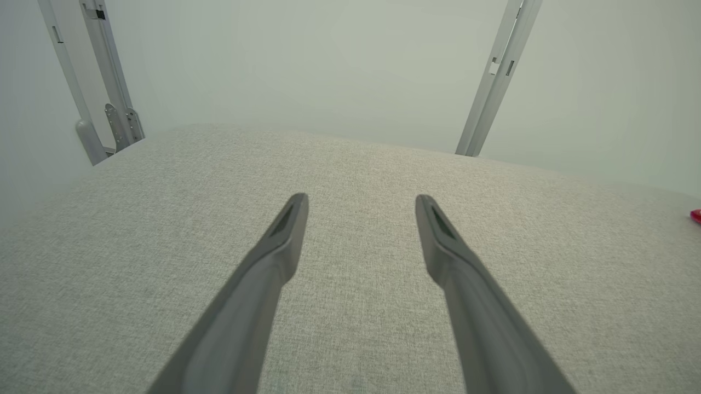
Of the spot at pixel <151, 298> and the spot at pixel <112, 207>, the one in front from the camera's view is the spot at pixel <151, 298>.
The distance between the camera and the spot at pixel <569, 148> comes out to 72.9 centimeters.
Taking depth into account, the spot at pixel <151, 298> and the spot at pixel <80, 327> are 4.4 centimeters apart.
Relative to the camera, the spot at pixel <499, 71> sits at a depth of 64.5 centimeters.
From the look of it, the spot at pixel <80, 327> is 16.8 centimeters from the camera.
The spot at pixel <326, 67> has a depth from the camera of 67.3 centimeters.
